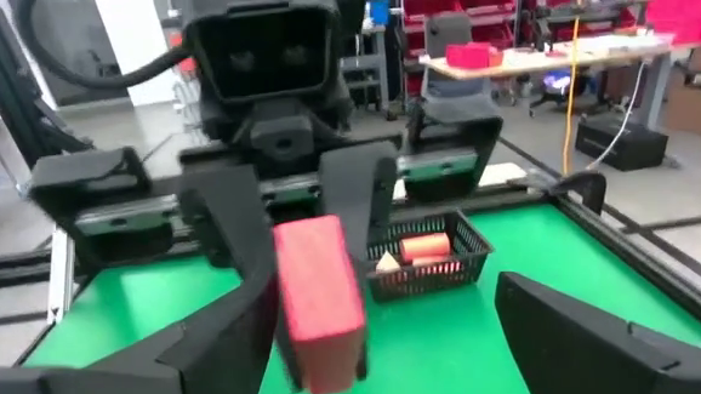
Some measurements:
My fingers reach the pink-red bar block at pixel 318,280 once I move 1.9 centimetres to the left, 0.6 centimetres up and 0.7 centimetres back.
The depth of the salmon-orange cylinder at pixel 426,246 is 50.4 centimetres.
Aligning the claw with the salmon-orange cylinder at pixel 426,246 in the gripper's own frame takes 8.6 centimetres to the right and 15.2 centimetres down.
